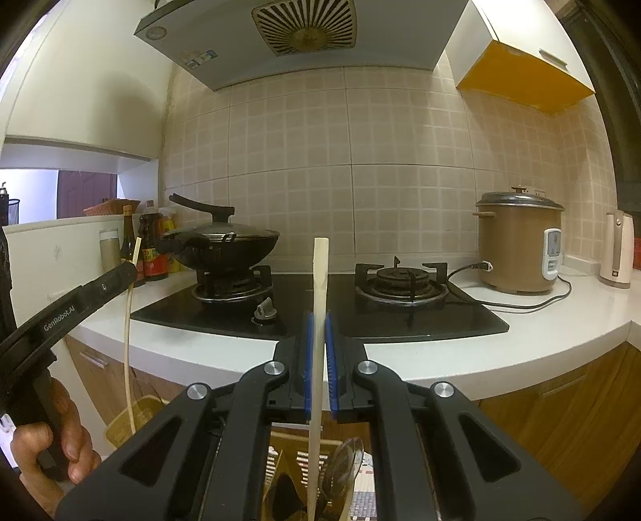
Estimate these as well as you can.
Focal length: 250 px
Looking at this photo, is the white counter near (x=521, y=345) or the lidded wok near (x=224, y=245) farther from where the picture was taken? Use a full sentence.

Of the two, the white counter near (x=521, y=345) and the lidded wok near (x=224, y=245), the farther is the lidded wok.

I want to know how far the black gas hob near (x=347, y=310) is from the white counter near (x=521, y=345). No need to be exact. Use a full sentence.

distance from the black gas hob near (x=347, y=310) to the white counter near (x=521, y=345) is roughly 32 cm

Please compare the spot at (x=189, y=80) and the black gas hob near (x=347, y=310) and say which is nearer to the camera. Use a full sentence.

Measured from the camera, the closer of the spot at (x=189, y=80) and the black gas hob near (x=347, y=310) is the black gas hob near (x=347, y=310).

